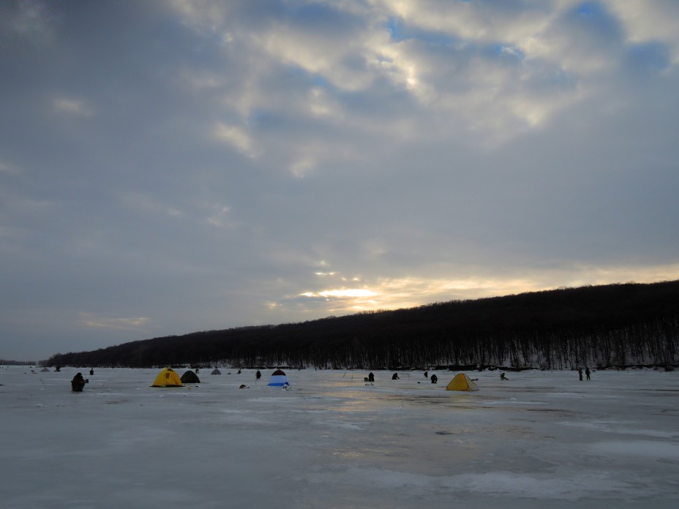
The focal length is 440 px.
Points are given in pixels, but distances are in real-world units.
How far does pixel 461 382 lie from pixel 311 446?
2062 centimetres

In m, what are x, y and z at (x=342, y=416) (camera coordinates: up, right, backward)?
(-5.46, 0.09, -14.68)

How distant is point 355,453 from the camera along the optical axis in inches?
339

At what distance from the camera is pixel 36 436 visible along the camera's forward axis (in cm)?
1012

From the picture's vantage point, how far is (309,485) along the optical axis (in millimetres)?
6369

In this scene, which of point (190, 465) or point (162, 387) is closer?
point (190, 465)

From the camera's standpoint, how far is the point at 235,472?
712cm

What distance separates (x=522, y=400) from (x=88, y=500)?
20.5 metres

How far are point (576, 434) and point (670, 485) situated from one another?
4.73 metres

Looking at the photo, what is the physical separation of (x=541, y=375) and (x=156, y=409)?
56.9m

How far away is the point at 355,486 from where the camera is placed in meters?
6.29

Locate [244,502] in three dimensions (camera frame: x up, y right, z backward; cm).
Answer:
(-316, -120, -554)

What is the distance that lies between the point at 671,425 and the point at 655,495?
8937 millimetres

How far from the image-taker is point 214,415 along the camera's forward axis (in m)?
14.7

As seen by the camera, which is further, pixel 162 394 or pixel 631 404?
pixel 162 394

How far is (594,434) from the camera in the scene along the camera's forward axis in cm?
1105

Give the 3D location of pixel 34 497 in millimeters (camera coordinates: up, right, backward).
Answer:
(-3156, -3936, -5641)

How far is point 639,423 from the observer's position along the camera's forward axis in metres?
13.0

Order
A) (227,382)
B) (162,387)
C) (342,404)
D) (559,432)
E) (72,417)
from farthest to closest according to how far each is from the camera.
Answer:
1. (227,382)
2. (162,387)
3. (342,404)
4. (72,417)
5. (559,432)

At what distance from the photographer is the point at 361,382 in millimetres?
44606

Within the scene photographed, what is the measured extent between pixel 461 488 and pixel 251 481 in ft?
10.1

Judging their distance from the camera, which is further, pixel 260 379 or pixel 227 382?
pixel 260 379

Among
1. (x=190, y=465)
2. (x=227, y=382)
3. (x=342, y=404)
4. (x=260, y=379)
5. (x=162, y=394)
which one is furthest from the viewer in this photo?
(x=260, y=379)
